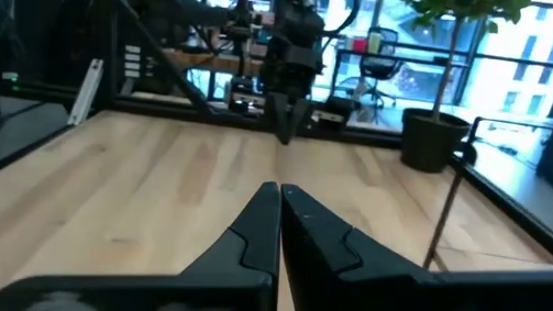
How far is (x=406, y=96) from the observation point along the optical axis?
5034mm

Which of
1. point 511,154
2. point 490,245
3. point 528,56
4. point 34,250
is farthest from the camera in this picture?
point 528,56

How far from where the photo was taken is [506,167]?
352.2 cm

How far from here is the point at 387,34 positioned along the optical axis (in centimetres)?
466.3

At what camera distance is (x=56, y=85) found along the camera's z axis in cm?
77.9

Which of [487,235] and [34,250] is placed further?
[487,235]

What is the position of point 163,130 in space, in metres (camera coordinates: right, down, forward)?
(-0.223, -0.050, 0.686)

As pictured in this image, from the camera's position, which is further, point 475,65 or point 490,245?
point 475,65

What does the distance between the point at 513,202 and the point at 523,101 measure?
4.878 m

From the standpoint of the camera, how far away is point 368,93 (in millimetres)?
4968

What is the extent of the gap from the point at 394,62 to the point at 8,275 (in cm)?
510.5

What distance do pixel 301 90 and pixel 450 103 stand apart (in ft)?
16.689

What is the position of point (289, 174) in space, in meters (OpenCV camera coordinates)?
(0.021, 0.030, 0.589)

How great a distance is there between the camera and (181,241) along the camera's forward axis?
15.09 inches

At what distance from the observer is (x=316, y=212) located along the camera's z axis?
0.276ft

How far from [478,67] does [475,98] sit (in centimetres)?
40.3

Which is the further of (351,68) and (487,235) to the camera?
(351,68)

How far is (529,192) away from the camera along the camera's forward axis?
301.9cm

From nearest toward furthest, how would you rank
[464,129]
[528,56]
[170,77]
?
[464,129] < [170,77] < [528,56]

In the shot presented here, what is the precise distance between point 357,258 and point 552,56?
545.2 centimetres

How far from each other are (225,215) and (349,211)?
0.173 metres

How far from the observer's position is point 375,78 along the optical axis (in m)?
4.936

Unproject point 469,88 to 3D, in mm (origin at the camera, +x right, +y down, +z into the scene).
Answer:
(2572, -899, 4854)
